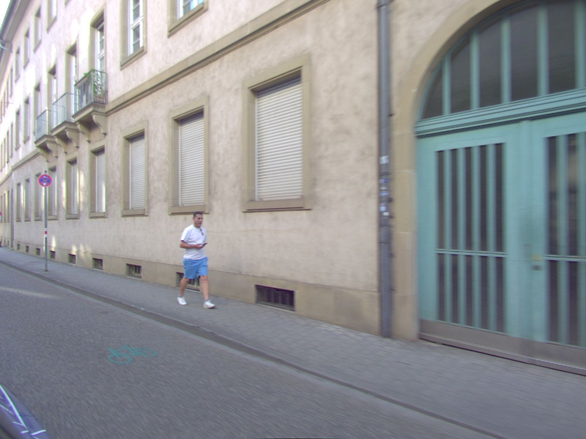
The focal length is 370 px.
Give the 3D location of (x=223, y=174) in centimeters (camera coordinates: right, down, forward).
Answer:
(-135, -85, 716)

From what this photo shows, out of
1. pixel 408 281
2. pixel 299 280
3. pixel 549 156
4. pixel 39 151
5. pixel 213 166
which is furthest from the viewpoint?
pixel 39 151

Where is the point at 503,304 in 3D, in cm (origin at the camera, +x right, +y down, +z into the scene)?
(239, 94, 411)

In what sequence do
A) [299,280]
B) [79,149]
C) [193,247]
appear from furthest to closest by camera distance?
1. [79,149]
2. [193,247]
3. [299,280]

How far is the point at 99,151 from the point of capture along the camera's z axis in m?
11.8

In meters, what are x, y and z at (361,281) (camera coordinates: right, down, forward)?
(0.94, 0.83, 5.00)

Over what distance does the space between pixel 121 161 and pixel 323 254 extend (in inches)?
304

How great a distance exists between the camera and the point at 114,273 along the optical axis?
10.8 m

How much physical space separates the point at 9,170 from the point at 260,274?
2757 centimetres

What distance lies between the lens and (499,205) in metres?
4.14

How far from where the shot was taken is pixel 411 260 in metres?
4.61

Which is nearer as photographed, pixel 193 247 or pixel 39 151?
pixel 193 247

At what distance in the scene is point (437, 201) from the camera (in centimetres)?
461

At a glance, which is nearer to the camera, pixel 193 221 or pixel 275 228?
pixel 275 228

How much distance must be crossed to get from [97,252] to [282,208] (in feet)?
27.5

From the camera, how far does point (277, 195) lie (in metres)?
6.40

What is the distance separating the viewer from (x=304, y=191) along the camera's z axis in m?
5.94

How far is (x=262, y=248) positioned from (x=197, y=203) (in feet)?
8.19

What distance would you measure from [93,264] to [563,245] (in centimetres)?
1257

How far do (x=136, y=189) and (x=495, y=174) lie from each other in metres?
9.04

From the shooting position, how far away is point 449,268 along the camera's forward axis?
14.7 feet

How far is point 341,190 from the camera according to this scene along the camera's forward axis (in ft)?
17.2
